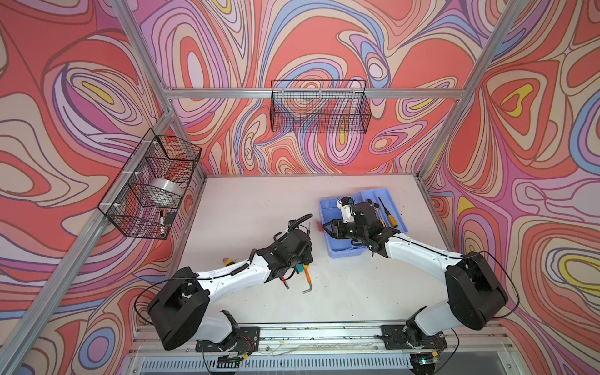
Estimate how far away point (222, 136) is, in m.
1.089
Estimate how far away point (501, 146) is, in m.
0.772
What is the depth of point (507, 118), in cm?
75.0
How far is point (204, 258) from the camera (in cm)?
92.4
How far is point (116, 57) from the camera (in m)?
0.697
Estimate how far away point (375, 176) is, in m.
1.274
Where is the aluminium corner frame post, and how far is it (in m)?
(512, 11), 0.721 m
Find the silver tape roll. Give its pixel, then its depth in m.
(165, 183), 0.755 m
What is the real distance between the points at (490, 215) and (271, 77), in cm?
96.3
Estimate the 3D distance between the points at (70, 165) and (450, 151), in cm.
134.7
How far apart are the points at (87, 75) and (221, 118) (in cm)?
46.8
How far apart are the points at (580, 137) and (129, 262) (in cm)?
130.2
